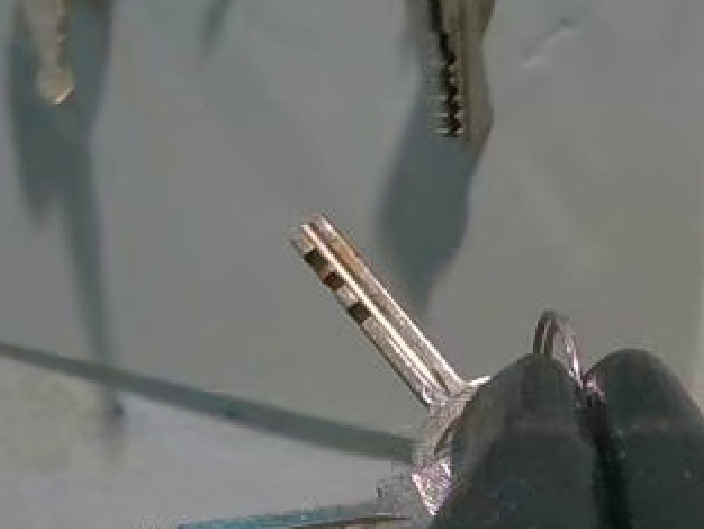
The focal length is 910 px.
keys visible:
True.
